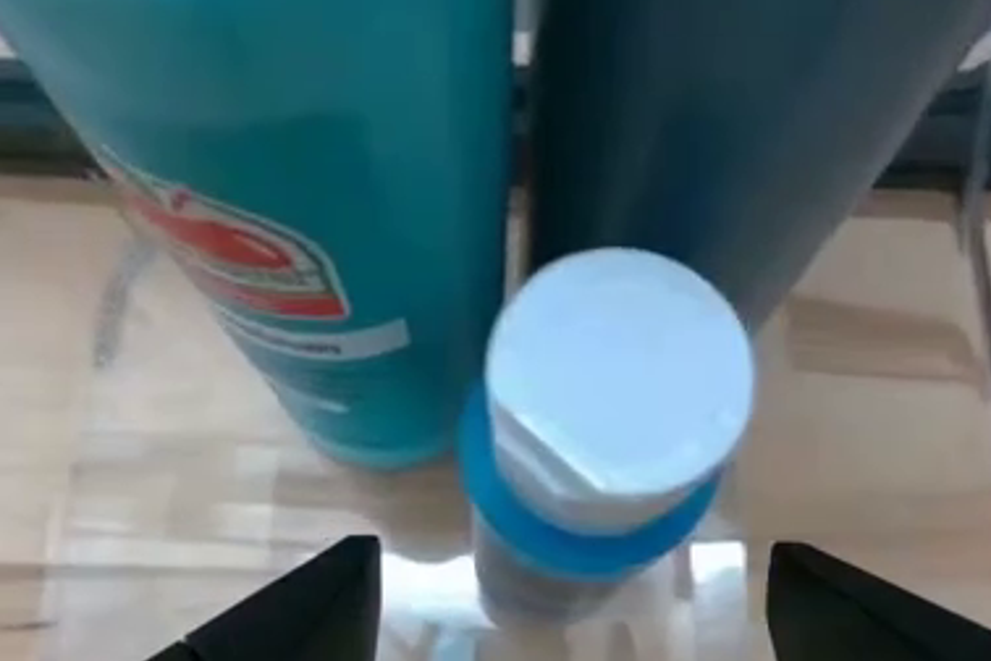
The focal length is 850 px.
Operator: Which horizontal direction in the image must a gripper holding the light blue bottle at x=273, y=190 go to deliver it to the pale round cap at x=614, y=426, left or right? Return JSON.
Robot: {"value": "right"}
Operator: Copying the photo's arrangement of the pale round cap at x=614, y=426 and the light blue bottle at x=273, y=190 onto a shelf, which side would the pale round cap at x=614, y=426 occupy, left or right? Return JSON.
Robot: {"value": "right"}
